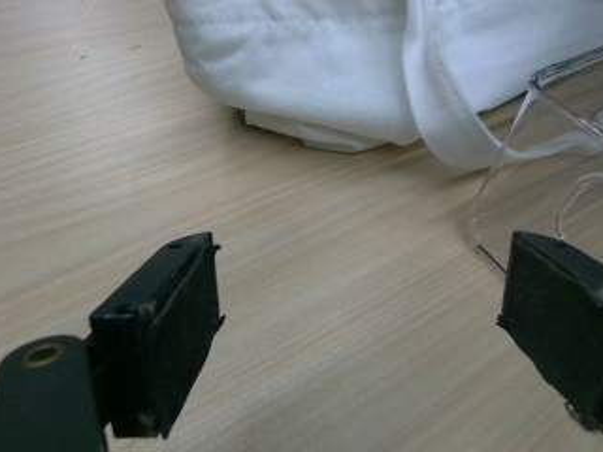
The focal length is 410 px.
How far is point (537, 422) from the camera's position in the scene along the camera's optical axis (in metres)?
0.14

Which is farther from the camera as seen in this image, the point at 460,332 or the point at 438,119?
the point at 438,119

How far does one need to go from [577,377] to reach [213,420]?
110 millimetres

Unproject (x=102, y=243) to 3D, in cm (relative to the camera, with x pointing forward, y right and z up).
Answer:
(18.2, -8.5, -0.8)

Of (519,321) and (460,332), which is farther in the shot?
(460,332)

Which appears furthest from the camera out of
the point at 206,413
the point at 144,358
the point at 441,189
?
the point at 441,189

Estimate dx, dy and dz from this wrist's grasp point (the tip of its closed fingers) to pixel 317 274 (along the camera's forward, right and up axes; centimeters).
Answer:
(6.2, -1.1, -1.3)

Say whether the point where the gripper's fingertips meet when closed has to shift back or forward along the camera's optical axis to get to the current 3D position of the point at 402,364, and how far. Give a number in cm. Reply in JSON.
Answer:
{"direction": "forward", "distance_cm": 3.8}

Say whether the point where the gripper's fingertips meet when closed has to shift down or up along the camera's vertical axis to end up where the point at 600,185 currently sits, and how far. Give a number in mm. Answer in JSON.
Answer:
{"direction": "up", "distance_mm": 20}

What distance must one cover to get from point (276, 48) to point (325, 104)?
0.04 m

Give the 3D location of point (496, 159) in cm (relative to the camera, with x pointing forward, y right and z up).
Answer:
(15.9, 7.9, 2.7)

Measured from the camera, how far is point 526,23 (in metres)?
0.20

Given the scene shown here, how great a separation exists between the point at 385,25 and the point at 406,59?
0.93 inches

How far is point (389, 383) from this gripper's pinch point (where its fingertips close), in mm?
61

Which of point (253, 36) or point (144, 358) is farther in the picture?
point (253, 36)

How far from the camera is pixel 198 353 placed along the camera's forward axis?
8.9 cm

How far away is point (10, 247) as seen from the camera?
0.18 m

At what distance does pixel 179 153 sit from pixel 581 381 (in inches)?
7.93

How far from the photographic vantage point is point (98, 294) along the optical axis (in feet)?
0.55

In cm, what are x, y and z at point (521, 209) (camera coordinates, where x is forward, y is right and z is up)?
(15.7, 8.8, 0.6)

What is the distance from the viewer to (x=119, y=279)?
171mm

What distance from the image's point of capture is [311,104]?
0.644 feet

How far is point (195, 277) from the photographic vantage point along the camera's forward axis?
3.38 inches

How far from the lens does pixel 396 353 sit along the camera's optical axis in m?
0.15

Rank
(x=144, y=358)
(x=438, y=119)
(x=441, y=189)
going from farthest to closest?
1. (x=441, y=189)
2. (x=438, y=119)
3. (x=144, y=358)

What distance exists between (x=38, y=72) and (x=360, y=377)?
0.872 feet

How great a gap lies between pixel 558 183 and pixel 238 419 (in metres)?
0.14
